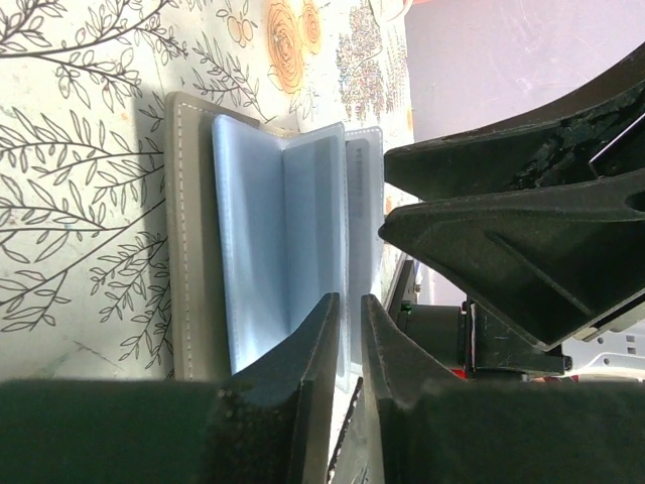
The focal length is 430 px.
What's the distance between the spot at x=474, y=168 and the spot at x=337, y=119 in mm? Answer in JSON.
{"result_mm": 132}
Find the depth of the spot at x=539, y=293. Report lengths in mm. Answer in JSON.
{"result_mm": 160}
Can you tell how far the spot at x=474, y=168 is from the camera in mm? Answer in JSON.
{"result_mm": 176}
What depth would a depth sensor at the camera report for the spot at x=337, y=119 in mm? Answer in JSON.
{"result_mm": 285}
So how far away from us is the spot at x=9, y=429 in this picture in mm? Answer in JSON.
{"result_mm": 33}
The spot at x=348, y=283 is how far from the camera in mm? Answer in JSON.
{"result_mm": 153}
dist the spot at x=526, y=232 to the spot at x=476, y=92 in mm? Answer in JSON.
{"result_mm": 499}
How far is the spot at x=539, y=293 located from the spot at x=348, y=283 in mm? Answer in JSON.
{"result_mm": 75}
